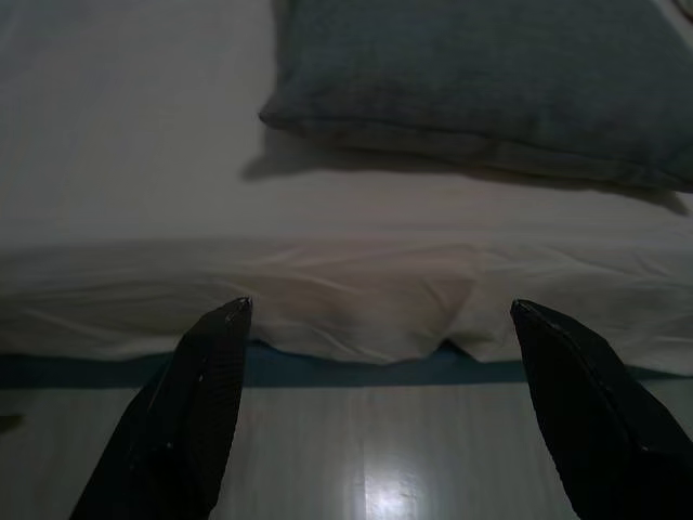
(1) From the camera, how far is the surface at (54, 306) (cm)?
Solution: 37.0cm.
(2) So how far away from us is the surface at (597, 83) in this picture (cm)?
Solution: It's roughly 31.9cm from the lens.
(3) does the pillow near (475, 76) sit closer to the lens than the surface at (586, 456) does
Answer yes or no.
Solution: no
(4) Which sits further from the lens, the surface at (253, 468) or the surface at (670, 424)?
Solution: Looks like the surface at (253, 468).
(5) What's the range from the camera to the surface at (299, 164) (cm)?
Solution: The depth is 39.1cm.
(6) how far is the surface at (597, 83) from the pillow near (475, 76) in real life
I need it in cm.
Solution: Approximately 9.5cm.
